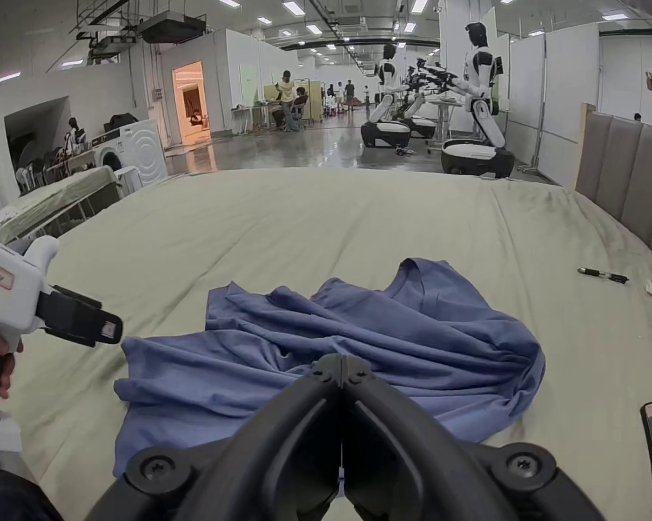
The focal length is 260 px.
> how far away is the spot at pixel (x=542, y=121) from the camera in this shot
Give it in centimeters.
Depth: 212.1 cm.
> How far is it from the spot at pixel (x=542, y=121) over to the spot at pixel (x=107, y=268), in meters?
Straight line: 3.832 m.
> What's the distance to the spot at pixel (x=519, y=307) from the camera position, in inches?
12.5 in, roughly.
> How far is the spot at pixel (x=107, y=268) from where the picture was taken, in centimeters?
Somewhere near 47.5 cm.
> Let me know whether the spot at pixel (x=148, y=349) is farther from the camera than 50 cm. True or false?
False.
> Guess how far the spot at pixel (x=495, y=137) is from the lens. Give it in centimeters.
Roughly 195.7 cm.
